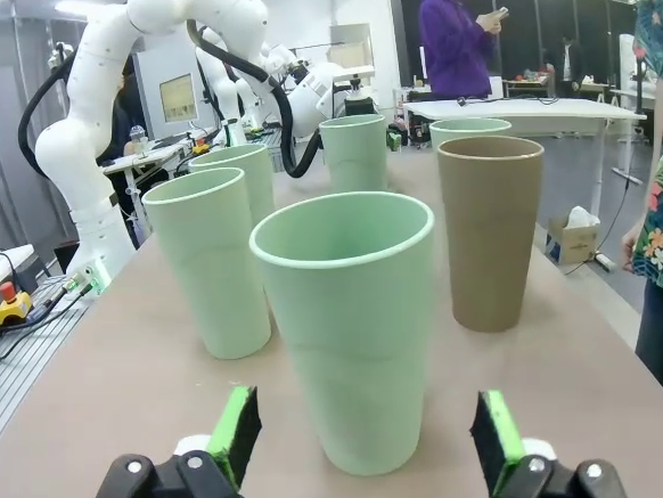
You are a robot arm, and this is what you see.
<question>Tell me if the spot at pixel (x=205, y=308) is nearer to the camera than 26 cm. True or false?</question>
<answer>False.</answer>
<question>What is the direct line distance between the spot at pixel (x=366, y=137) and the spot at pixel (x=245, y=252)? Report lengths in centimeters. Tell me briefly.</question>
<answer>approx 24.6 cm</answer>
<question>Camera-to-spot at pixel (x=366, y=137) range? Report lengths in centimeters. Tell me briefly.</question>
<answer>Close to 49.8 cm.</answer>
<question>Can you tell how far the spot at pixel (x=245, y=252) is from the camera? Report lengths in centimeters. Answer in a sentence.</question>
<answer>The depth is 33.5 cm.</answer>
